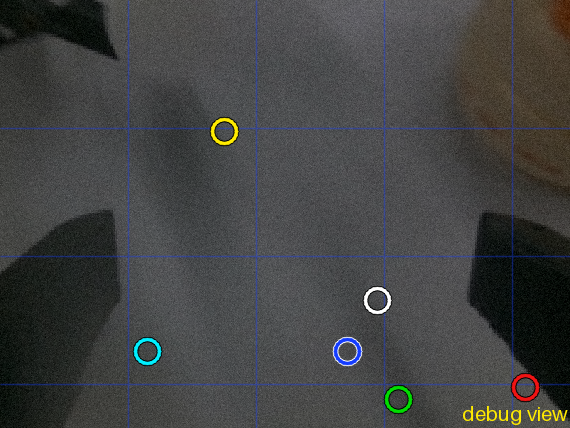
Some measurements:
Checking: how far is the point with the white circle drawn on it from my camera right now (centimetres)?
17.1 cm.
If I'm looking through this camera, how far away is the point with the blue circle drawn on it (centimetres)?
16.5 cm.
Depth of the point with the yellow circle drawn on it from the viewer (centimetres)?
20.1 cm.
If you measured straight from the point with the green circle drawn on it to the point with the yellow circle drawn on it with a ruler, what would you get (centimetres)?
13.3 cm.
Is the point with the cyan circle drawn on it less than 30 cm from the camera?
Yes.
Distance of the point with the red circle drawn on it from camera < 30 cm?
Yes.
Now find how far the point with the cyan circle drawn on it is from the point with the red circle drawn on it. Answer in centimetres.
14.0 cm.
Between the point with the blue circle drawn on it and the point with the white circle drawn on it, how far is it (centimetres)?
2.3 cm.
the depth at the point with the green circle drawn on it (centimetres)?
15.9 cm.
